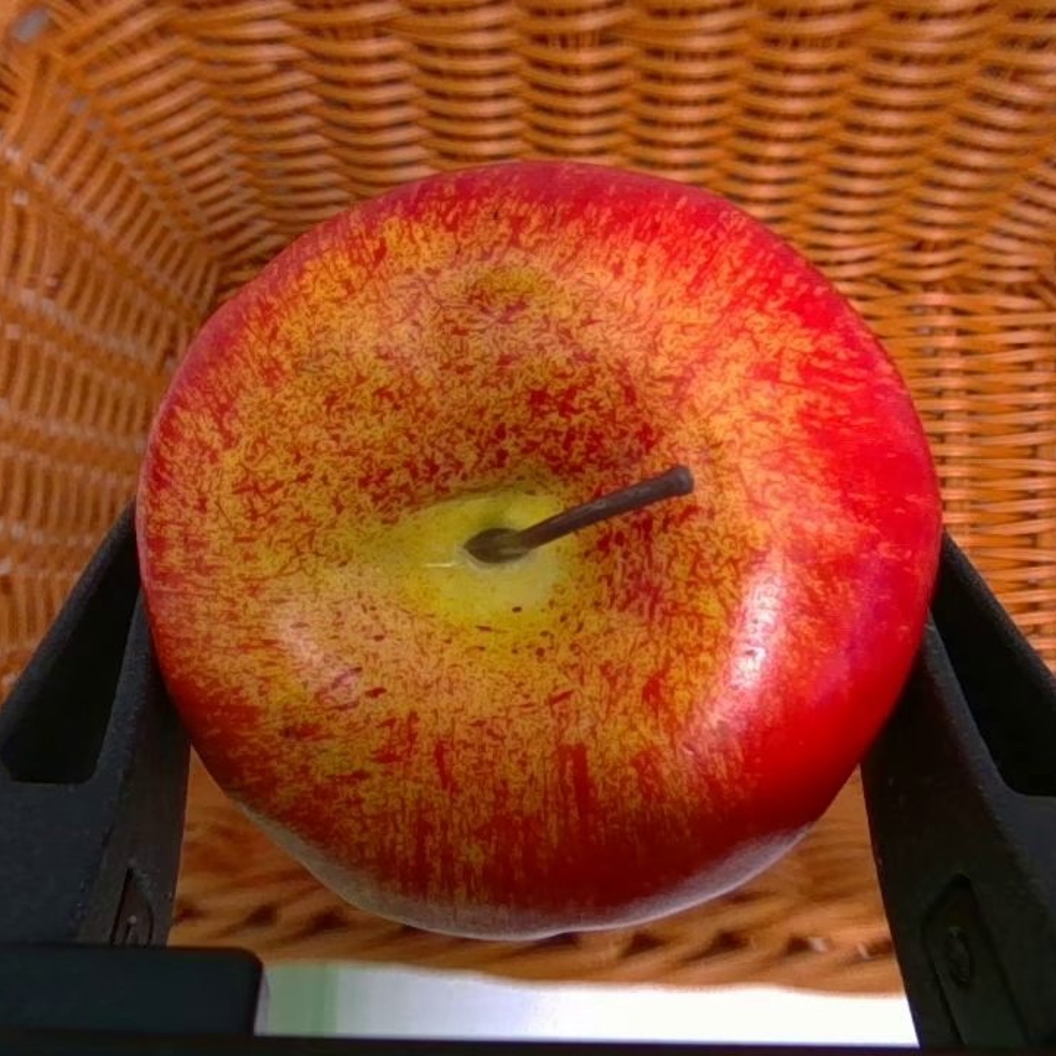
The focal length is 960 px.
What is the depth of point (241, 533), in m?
0.081
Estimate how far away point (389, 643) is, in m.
0.078
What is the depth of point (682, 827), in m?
0.074
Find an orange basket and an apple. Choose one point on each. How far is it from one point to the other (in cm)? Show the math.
Orange basket: pixel (1053, 170), depth ≈ 21.8 cm
Apple: pixel (539, 728), depth ≈ 7.5 cm
Offset in the image plane ≈ 16.9 cm
Depth offset = 21.8 - 7.5 = 14.3 cm
Straight-line distance = √(offset in the image plane² + depth offset²) = √(16.9² + 14.3²) = 22.1 cm
